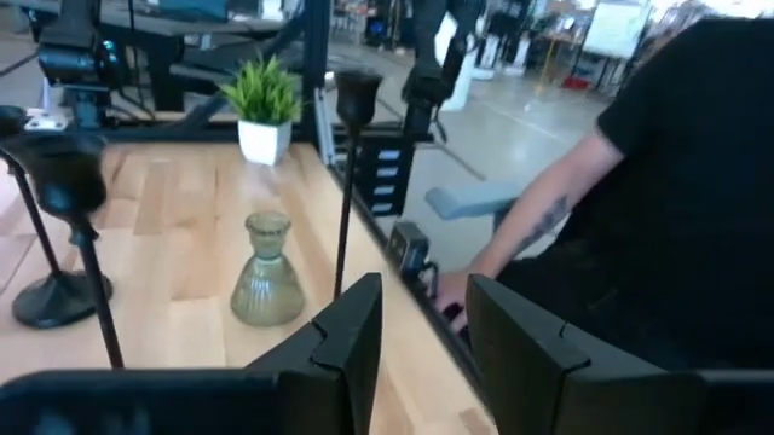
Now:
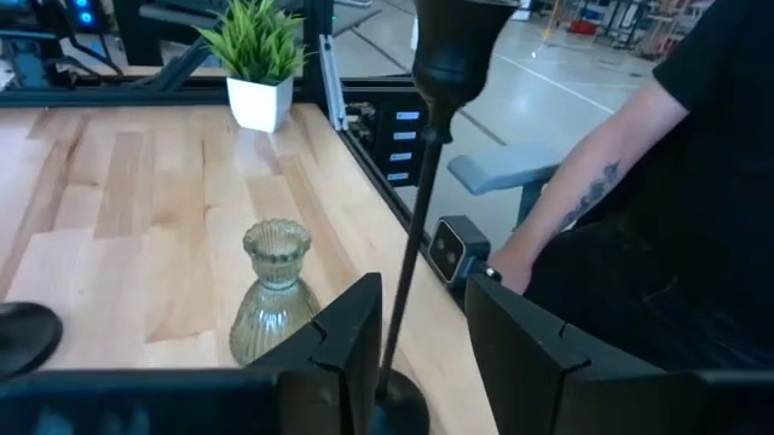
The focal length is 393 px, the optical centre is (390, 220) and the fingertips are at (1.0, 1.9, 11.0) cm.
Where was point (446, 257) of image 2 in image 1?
[398, 252]
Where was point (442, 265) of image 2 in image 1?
[396, 258]
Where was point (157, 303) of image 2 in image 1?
[179, 277]
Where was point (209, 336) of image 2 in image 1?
[216, 299]
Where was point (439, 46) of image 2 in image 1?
[345, 94]
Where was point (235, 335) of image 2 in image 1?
[235, 297]
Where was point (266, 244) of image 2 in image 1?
[260, 224]
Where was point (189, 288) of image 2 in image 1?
[202, 268]
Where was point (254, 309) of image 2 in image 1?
[249, 279]
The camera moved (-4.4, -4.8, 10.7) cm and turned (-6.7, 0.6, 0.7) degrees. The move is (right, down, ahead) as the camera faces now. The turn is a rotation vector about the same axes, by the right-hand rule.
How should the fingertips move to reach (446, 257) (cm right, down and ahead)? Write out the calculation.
In image 1: (398, 252)
Lens distortion: small
With the camera's turn undone = (398, 252) rotated by (6.7, -0.6, -0.7) degrees = (394, 206)
Disparity in x = 394 - 446 = -52 px
Pixels from centre = 394 - 390 = 4 px
Depth = (focal length * move right - pixels from centre * move ahead) / disparity = (393 * (-4.4) - 4 * 10.7) / (-52) = (-1729.2 - 42.8) / (-52) = -1772 / (-52) = 34.1 cm
Right of the camera = (x - centre x) * depth / focal length = (446 - 390) * 34.1 / 393 = 4.9 cm
Down from the camera = (y - centre y) * depth / focal length = (257 - 220) * 34.1 / 393 = 3.2 cm
Offset = (right, down, depth) - fingertips = (4.9, 3.2, 34.1) - (1.0, 1.9, 11.0) = (3.9, 1.3, 23.1) cm
Between the fingers? no
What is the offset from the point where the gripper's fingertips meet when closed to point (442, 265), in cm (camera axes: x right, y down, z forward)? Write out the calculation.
In image 1: (396, 258)
Lens distortion: small
With the camera's turn undone = (396, 258) rotated by (6.7, -0.6, -0.7) degrees = (392, 212)
Disparity in y = 212 - 265 = -53 px
Pixels from centre = 212 - 220 = -8 px
Depth = (focal length * move down - pixels from centre * move ahead) / disparity = (393 * (-4.8) - (-8) * 10.7) / (-53) = (-1886.4 - (-85.6)) / (-53) = -1800.8 / (-53) = 34.0 cm
Right of the camera = (x - centre x) * depth / focal length = (442 - 390) * 34.0 / 393 = 4.5 cm
Down from the camera = (y - centre y) * depth / focal length = (265 - 220) * 34.0 / 393 = 3.9 cm
Offset = (right, down, depth) - fingertips = (4.5, 3.9, 34.0) - (1.0, 1.9, 11.0) = (3.5, 2.0, 23.0) cm
Between the fingers? no
